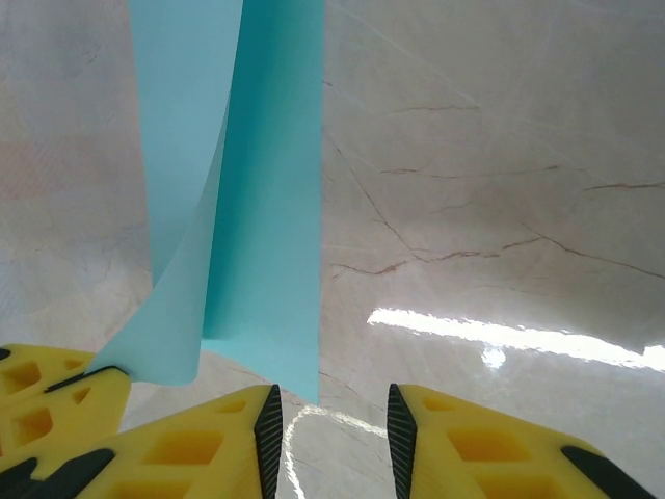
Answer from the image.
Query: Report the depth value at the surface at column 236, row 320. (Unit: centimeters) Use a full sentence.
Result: In camera coordinates, the surface at column 236, row 320 has a depth of 19.0 cm.
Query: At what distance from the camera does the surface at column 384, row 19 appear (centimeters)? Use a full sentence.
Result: From where the picture was taken, the surface at column 384, row 19 is about 10.8 cm away.
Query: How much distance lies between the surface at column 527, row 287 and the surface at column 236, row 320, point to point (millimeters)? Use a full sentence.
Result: A string stretched from the surface at column 527, row 287 to the surface at column 236, row 320 would measure 128 mm.
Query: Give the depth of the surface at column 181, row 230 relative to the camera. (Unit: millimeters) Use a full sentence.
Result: From where the picture was taken, the surface at column 181, row 230 is about 193 mm away.
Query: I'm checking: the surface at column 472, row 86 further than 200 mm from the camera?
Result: no
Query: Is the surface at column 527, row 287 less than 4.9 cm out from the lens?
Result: no
